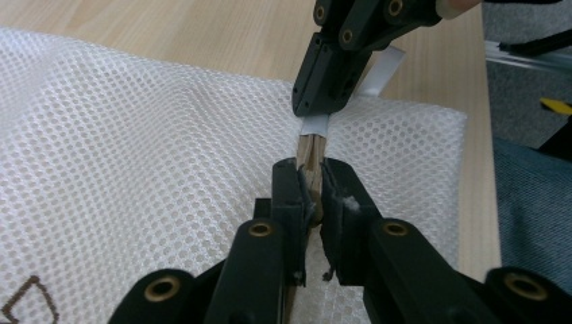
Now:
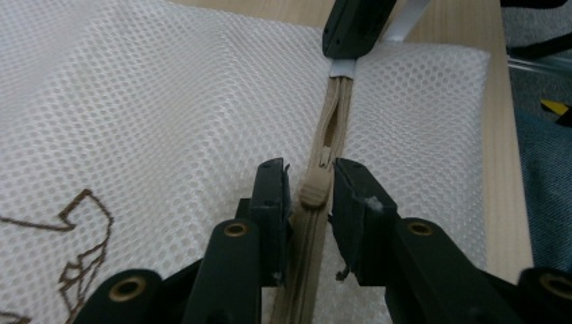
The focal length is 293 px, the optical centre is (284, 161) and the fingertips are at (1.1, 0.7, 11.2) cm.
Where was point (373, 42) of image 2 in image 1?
[345, 101]
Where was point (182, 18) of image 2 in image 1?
[146, 74]
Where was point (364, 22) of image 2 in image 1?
[334, 85]
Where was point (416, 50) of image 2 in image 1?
[390, 110]
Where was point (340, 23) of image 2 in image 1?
[308, 85]
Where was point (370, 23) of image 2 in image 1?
[339, 89]
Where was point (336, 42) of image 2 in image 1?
[305, 104]
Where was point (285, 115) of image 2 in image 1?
[251, 175]
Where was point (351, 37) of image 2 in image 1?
[321, 99]
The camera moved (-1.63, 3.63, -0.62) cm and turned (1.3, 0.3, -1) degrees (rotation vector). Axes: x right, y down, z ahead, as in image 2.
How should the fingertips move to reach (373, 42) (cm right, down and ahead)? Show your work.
Same point in image 1: (345, 101)
Lens distortion: small
Without the rotation = (345, 101) rotated by (-1.3, -0.3, 1) degrees = (344, 109)
Parallax in y = 109 - 42 = 67 px
Pixels from centre = 109 - 161 = -52 px
Depth = (focal length · move down - pixels from centre · move ahead) / parallax = (293 · 3.63 - (-52) · (-0.62)) / 67 = (1063.59 - 32.24) / 67 = 1031.35 / 67 = 15.4 cm
Right of the camera = (x - centre x) · depth / focal length = (373 - 284) · 15.4 / 293 = 4.7 cm
Down from the camera = (y - centre y) · depth / focal length = (42 - 161) · 15.4 / 293 = -6.3 cm
From the fingertips = (right, down, depth) - fingertips = (4.7, -6.3, 15.4) - (1.1, 0.7, 11.2) = (3.6, -7.0, 4.2) cm
Between the fingers? no
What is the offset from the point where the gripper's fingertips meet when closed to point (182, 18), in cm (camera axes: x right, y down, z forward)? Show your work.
Same point in image 1: (146, 74)
Lens distortion: small
Without the rotation = (146, 74) rotated by (-1.3, -0.3, 1) degrees = (147, 79)
Parallax in y = 79 - 18 = 61 px
Pixels from centre = 79 - 161 = -82 px
Depth = (focal length · move down - pixels from centre · move ahead) / parallax = (293 · 3.63 - (-82) · (-0.62)) / 61 = (1063.59 - 50.84) / 61 = 1012.75 / 61 = 16.6 cm
Right of the camera = (x - centre x) · depth / focal length = (182 - 284) · 16.6 / 293 = -5.8 cm
Down from the camera = (y - centre y) · depth / focal length = (18 - 161) · 16.6 / 293 = -8.1 cm
From the fingertips = (right, down, depth) - fingertips = (-5.8, -8.1, 16.6) - (1.1, 0.7, 11.2) = (-6.9, -8.8, 5.4) cm
Between the fingers? no
